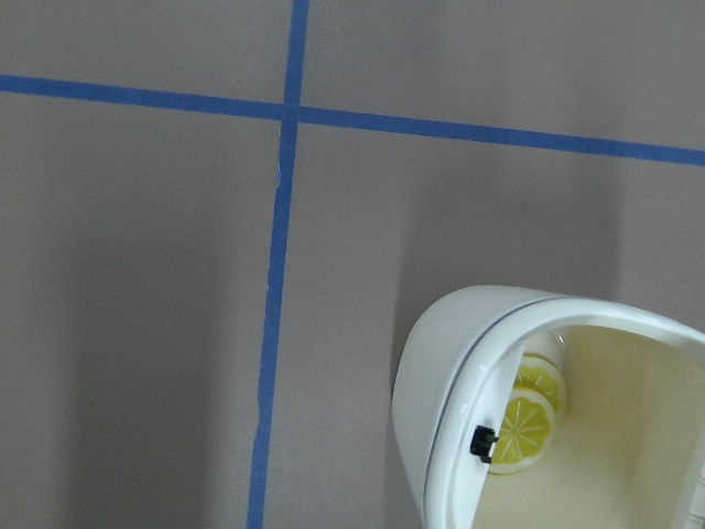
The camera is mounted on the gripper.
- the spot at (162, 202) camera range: 31 cm
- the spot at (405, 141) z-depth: 32 cm
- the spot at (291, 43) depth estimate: 31 cm
